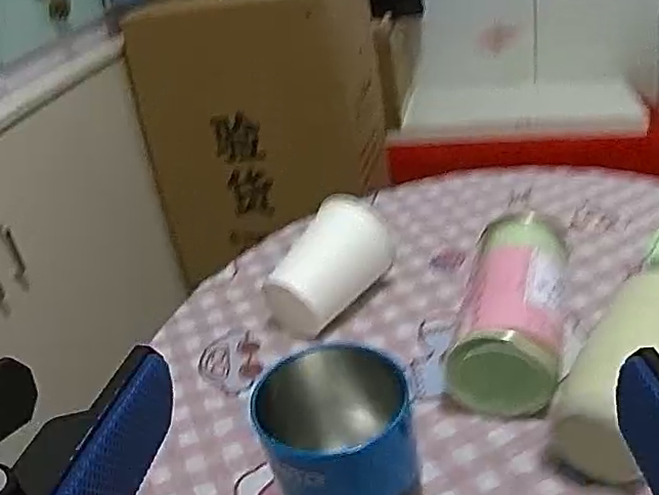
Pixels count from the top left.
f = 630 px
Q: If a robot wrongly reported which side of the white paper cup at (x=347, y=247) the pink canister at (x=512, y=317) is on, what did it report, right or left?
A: left
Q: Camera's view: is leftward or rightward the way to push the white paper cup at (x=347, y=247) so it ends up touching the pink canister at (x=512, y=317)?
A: rightward
